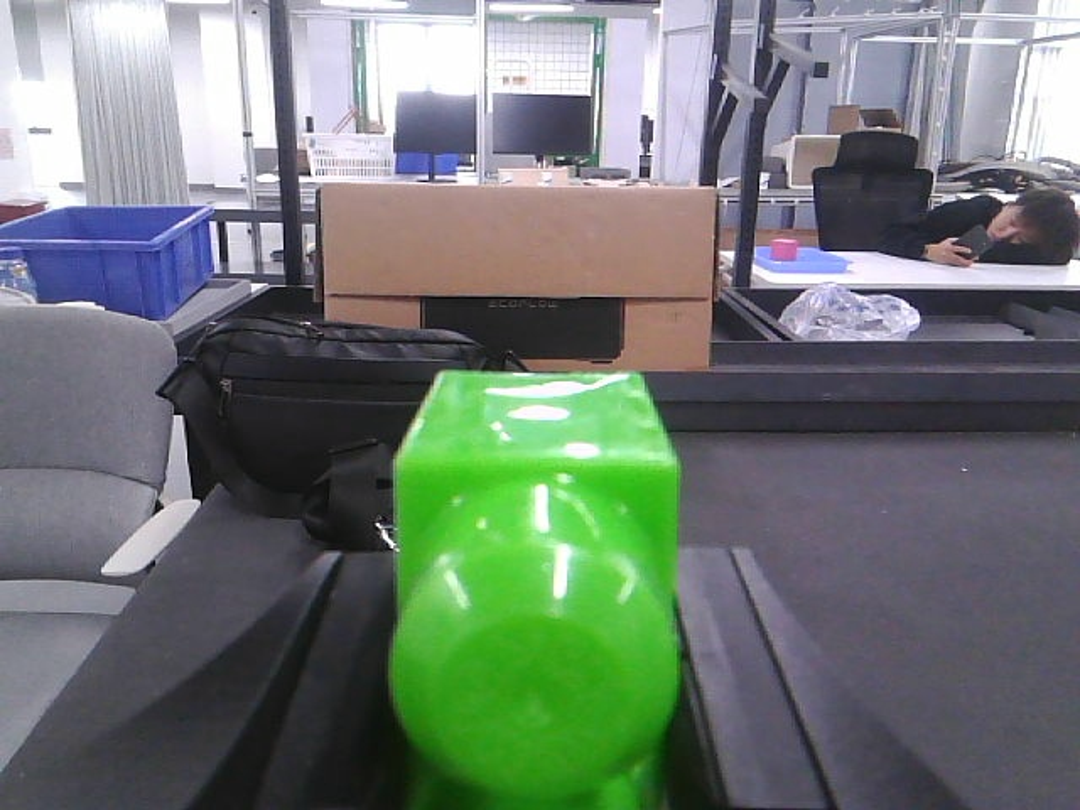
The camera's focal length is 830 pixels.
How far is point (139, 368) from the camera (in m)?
1.199
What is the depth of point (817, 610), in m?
0.643
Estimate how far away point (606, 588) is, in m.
0.075
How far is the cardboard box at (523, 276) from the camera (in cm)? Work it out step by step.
Physical span ≈ 45.0 cm
Edge pixels: (325, 274), (713, 279)
Span in the image = √((713 - 325)² + (279 - 274)²) = 388 px
Depth = focal length × physical span / span in the image = 830 × 45.0 / 388 = 96.3 cm
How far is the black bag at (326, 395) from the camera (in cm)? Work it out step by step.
Physical span ≈ 22.1 cm
Edge pixels: (244, 503), (381, 325)
Span in the image = √((381 - 244)² + (503 - 325)²) = 225 px
Depth = focal length × physical span / span in the image = 830 × 22.1 / 225 = 81.5 cm
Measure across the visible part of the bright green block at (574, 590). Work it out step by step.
Physical span ≈ 2.7 cm
Edge pixels: (399, 590), (674, 590)
Span in the image = 674 - 399 = 275 px
